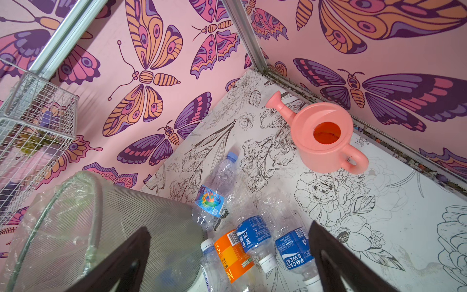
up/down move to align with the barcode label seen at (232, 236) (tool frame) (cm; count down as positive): 24.3
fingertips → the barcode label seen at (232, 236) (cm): 29.9
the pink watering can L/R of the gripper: right
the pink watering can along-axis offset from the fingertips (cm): 21.1
